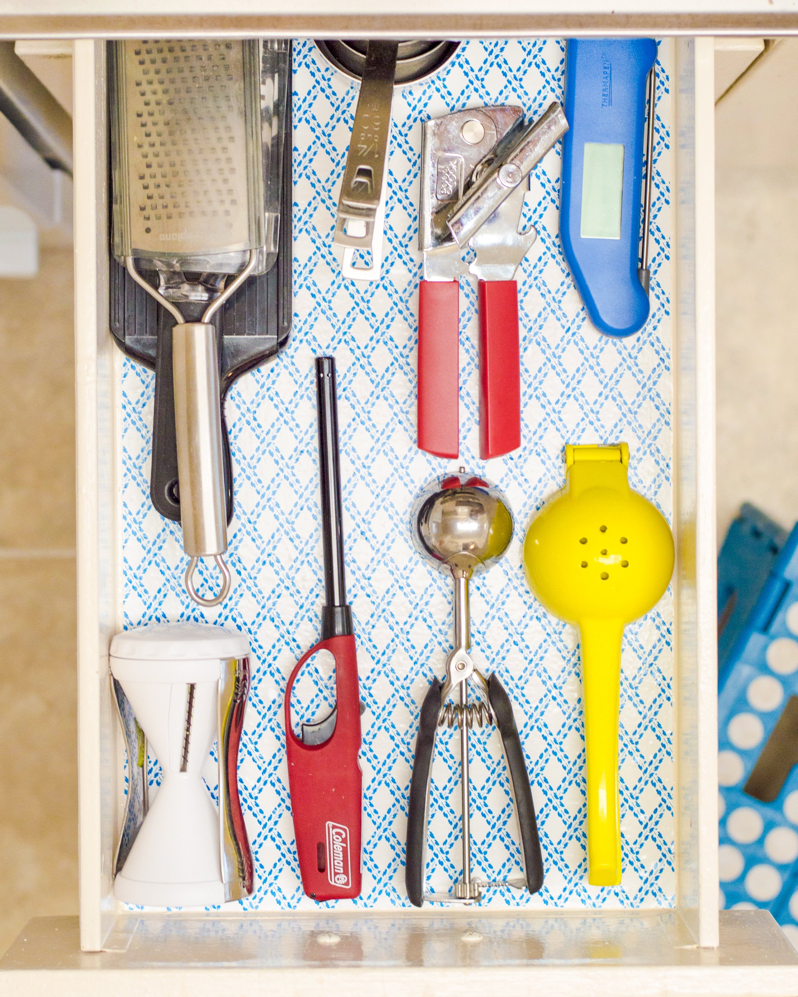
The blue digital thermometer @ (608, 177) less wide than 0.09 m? Yes.
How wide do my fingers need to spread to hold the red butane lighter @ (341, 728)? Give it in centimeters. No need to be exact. Somewhere near 4 cm.
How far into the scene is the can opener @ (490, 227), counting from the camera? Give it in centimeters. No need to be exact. 64 cm, roughly.
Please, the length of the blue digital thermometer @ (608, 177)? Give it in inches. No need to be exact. That's around 6 in.
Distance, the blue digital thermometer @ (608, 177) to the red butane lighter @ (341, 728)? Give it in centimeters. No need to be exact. That's roughly 31 cm.
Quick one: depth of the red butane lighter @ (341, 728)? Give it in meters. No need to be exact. I'd estimate 0.62 m.
